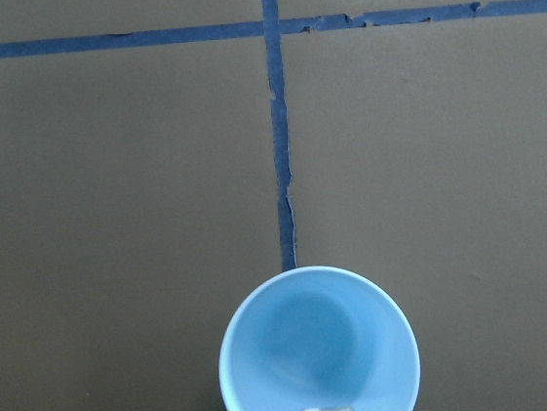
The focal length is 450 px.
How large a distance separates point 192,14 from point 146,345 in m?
0.203

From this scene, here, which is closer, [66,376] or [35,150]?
[66,376]

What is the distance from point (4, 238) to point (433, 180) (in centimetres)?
25.7

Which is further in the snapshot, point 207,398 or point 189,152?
point 189,152

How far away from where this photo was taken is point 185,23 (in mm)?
287

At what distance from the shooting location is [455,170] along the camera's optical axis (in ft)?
0.872

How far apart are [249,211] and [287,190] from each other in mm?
26

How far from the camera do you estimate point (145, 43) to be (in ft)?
0.940

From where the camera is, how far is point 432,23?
11.02 inches

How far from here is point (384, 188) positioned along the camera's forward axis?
0.266 metres

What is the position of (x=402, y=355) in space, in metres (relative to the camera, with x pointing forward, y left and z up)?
(0.187, -0.054, -0.063)

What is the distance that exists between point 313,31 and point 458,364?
0.216 meters

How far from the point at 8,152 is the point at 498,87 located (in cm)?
30.1

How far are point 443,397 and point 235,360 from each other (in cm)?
13.0

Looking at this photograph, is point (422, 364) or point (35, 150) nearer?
point (422, 364)

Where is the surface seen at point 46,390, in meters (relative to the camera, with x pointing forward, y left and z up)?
(0.258, 0.129, -0.105)

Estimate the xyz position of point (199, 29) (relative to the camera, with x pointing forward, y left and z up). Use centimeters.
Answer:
(28.6, 4.6, 11.0)

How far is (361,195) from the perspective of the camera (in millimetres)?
266

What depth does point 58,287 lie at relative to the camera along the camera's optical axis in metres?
0.266

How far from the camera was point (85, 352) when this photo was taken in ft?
0.852

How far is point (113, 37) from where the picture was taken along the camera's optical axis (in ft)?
0.945
